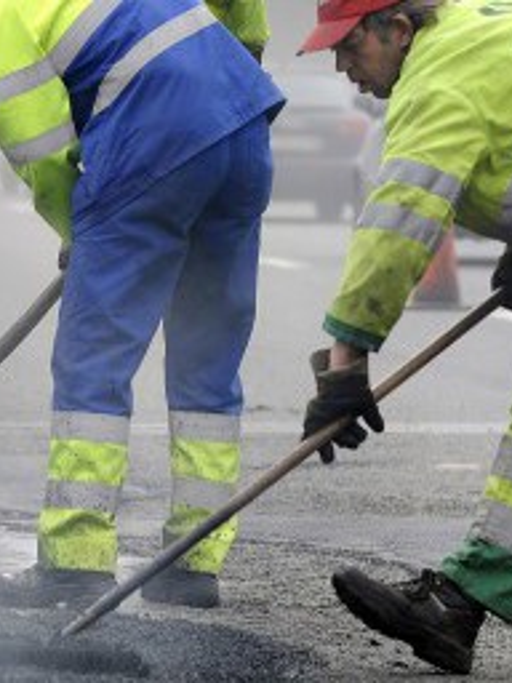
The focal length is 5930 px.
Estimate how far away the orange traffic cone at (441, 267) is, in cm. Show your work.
Opposite edges: (448, 230), (448, 310)
Physical span ≈ 38.8 cm
Span in pixels = 310 − 230 = 80 px
Distance from the camera = focal length × physical span ÷ span in pixels = 5930 × 38.8 ÷ 80 = 2876.0 cm
